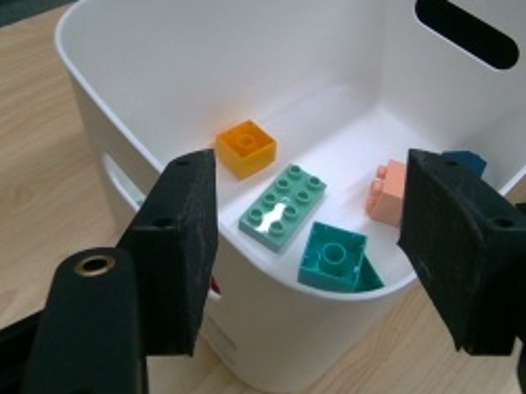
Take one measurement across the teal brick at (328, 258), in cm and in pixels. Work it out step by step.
Real size: about 3.5 cm
Opposite edges: (305, 252), (363, 267)
Size in pixels = sqrt((363 - 305)^2 + (267 - 252)^2) = 60 px
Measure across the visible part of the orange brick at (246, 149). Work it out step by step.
Real size: about 3.7 cm
Opposite edges: (234, 125), (257, 170)
Size in pixels = sqrt((257 - 234)^2 + (170 - 125)^2) = 51 px
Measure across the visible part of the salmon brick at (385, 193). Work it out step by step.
Real size: about 4.3 cm
Opposite edges: (382, 221), (389, 159)
Size in pixels = sqrt((389 - 382)^2 + (221 - 159)^2) = 62 px
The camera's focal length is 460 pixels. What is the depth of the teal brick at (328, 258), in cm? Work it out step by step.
Distance from the camera = focal length * real size / size in pixels = 460 * 3.5 / 60 = 26.8 cm
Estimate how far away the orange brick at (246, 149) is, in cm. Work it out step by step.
Distance from the camera = focal length * real size / size in pixels = 460 * 3.7 / 51 = 33.4 cm
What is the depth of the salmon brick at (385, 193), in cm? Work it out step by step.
Distance from the camera = focal length * real size / size in pixels = 460 * 4.3 / 62 = 31.9 cm
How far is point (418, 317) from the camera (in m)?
0.286
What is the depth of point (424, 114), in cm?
36.8
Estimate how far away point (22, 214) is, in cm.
29.3
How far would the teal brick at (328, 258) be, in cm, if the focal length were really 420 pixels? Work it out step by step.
Distance from the camera = focal length * real size / size in pixels = 420 * 3.5 / 60 = 24.5 cm
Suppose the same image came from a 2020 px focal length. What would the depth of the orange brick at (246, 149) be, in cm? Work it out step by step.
Distance from the camera = focal length * real size / size in pixels = 2020 * 3.7 / 51 = 146.5 cm
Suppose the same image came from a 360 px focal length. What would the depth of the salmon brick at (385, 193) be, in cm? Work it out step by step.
Distance from the camera = focal length * real size / size in pixels = 360 * 4.3 / 62 = 25.0 cm
